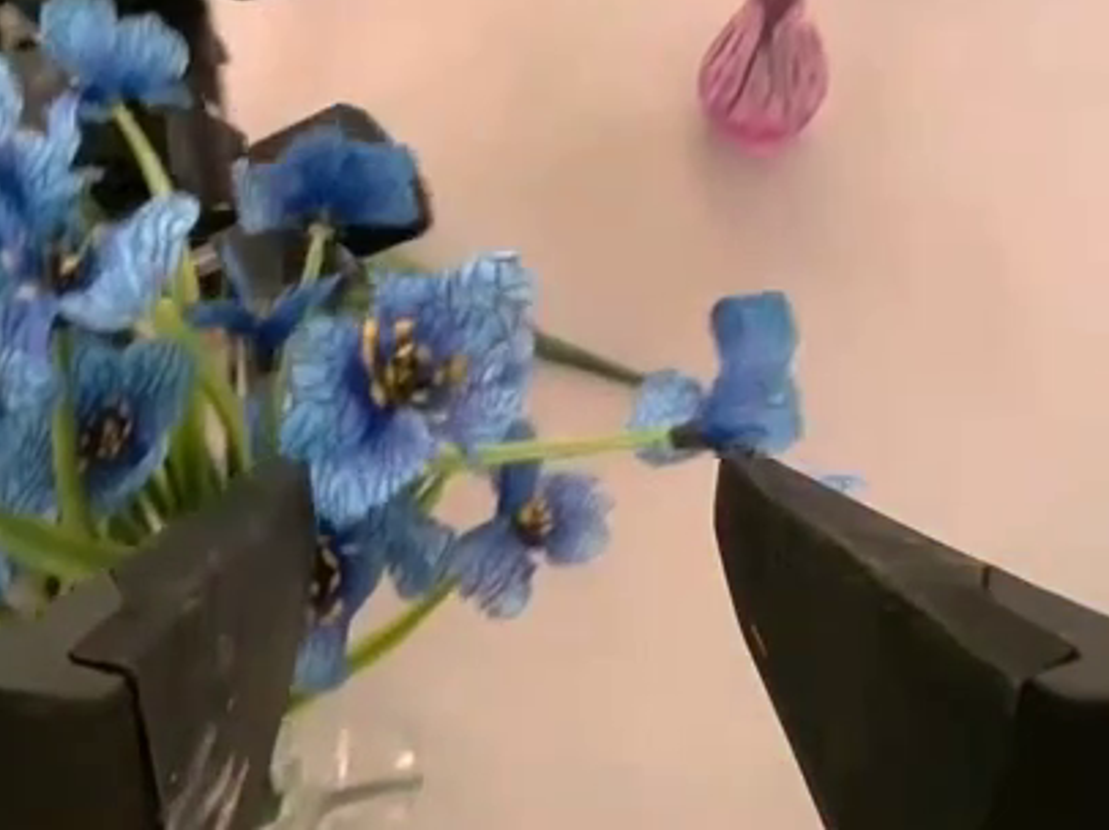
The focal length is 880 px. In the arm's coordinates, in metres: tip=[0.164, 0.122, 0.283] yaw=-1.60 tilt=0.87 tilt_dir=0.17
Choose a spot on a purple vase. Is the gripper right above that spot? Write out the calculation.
Purple vase: at (766, 66)
Where the gripper would land: (624, 719)
Gap right in the picture ≈ 0.096 m
Gap up in the picture ≈ 0.284 m
Picture right, in the arm's axes = (cos(yaw), sin(yaw)) = (cos(-1.60), sin(-1.60)) = (-0.029, -1.000)
Picture up, in the arm's axes = (-sin(yaw), cos(yaw)) = (1.000, -0.029)
Move = gap right × picture right + gap up × picture up = 0.096 × (-0.029, -1.000) + 0.284 × (1.000, -0.029) = (0.281, -0.104) m
Goal = tip + move = (0.164, 0.122) + (0.281, -0.104) = (0.445, 0.018) m
Length of the move = √(0.281² + (-0.104)²) = 0.300 m
Lined up (within 0.02 m)? 0.300 ≥ 0.02, so no
